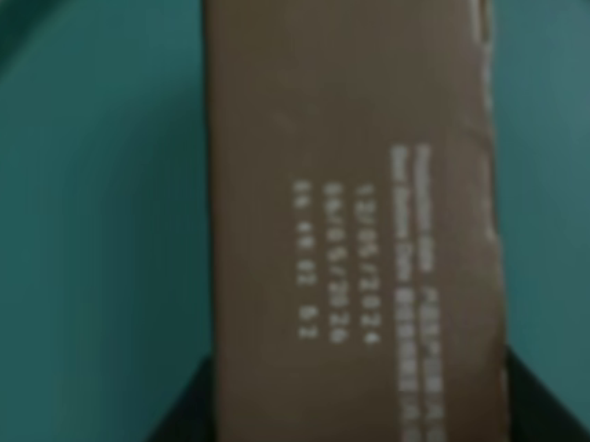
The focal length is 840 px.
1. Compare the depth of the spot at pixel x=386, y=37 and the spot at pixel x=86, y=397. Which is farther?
The spot at pixel x=86, y=397.
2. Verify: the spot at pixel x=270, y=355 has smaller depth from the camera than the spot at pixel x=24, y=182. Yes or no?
Yes.
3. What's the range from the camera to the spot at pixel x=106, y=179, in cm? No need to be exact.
23 centimeters.
